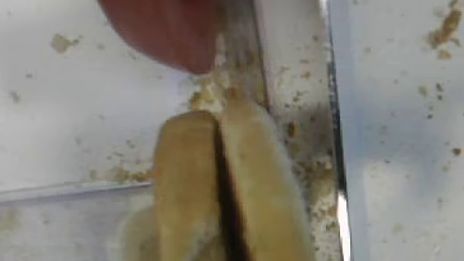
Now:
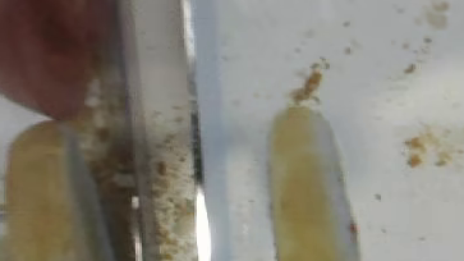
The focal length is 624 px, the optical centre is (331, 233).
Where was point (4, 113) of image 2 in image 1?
[133, 79]
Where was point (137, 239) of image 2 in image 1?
hidden
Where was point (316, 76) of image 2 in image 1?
[455, 14]
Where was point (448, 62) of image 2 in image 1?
out of view
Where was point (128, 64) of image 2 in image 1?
[255, 19]
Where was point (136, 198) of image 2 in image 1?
hidden
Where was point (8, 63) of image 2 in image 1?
[147, 7]
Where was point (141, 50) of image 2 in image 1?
[268, 2]
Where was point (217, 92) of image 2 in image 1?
[349, 42]
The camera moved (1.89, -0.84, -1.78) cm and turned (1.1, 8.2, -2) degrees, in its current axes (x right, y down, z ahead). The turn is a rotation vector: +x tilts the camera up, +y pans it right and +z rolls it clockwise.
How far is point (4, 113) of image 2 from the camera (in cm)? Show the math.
Same point in image 1: (133, 79)
Lens distortion: small
Without the rotation = (133, 79) rotated by (-1.1, -8.2, 2) degrees = (36, 74)
Disparity in y = 74 - 113 = -39 px
Pixels from centre = 74 - 233 = -159 px
Depth = (focal length * move down - pixels from centre * move ahead) / disparity = (624 * (-0.84) - (-159) * (-1.78)) / (-39) = (-524.16 - 283.02) / (-39) = -807.18 / (-39) = 20.7 cm
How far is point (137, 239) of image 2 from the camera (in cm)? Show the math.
Same point in image 1: hidden, so can't triangulate
Depth: about 23.3 cm
